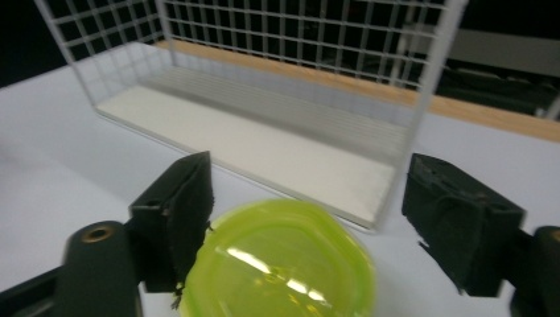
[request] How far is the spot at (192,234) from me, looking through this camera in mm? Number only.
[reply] 81
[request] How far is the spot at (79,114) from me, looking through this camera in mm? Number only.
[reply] 407
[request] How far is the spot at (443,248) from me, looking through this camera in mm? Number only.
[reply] 77
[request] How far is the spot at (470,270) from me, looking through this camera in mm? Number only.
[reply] 68
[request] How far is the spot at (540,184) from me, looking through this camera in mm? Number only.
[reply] 283
